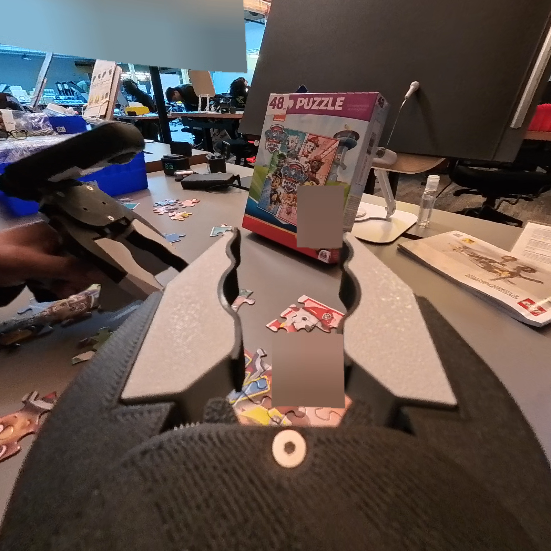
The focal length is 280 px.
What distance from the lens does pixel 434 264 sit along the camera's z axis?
1.200 ft

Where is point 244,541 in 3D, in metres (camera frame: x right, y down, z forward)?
(-0.004, 0.038, 0.043)

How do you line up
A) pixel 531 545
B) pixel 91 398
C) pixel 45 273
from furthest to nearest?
pixel 45 273 > pixel 91 398 > pixel 531 545

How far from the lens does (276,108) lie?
400 mm

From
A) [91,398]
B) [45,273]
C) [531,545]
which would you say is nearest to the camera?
[531,545]

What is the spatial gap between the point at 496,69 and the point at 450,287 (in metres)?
0.244

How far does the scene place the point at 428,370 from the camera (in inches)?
2.65

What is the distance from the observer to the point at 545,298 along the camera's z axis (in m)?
0.291

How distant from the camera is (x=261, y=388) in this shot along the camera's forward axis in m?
0.232

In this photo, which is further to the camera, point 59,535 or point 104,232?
point 104,232

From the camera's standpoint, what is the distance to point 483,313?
11.51 inches

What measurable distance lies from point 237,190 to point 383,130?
421 millimetres

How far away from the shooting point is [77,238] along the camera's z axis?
0.243 meters

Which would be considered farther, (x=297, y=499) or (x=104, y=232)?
(x=104, y=232)

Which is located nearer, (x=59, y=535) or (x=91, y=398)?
(x=59, y=535)

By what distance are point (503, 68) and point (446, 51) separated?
69 millimetres

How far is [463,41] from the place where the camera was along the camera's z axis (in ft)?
0.935

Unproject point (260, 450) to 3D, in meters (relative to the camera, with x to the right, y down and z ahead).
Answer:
(-0.002, 0.031, 0.052)

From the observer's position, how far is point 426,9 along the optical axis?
1.009 ft

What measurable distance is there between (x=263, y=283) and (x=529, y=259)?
362 mm

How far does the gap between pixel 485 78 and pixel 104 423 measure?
1.376 feet

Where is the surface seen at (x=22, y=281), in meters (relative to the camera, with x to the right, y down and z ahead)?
(-0.241, 0.004, 0.282)

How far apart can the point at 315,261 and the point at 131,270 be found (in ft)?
0.764
